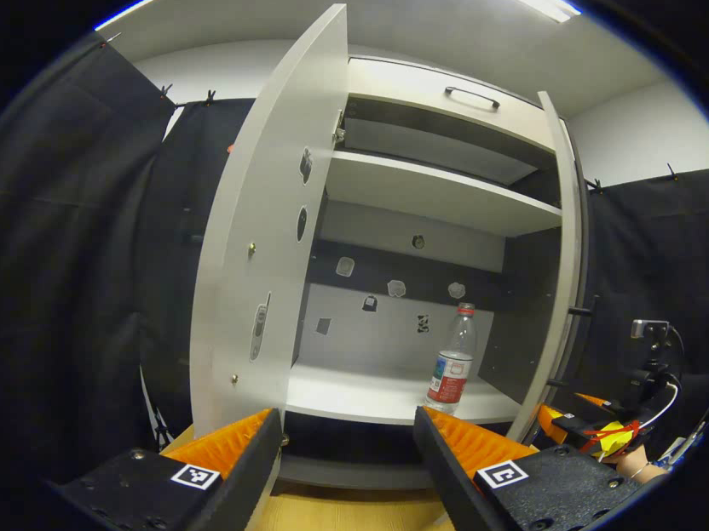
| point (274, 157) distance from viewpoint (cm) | 16.6 |
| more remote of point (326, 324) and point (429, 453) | point (326, 324) |
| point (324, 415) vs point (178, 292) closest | point (324, 415) |
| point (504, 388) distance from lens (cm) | 50.7 |
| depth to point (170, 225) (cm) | 76.0 |
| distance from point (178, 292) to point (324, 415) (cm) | 67.4 |
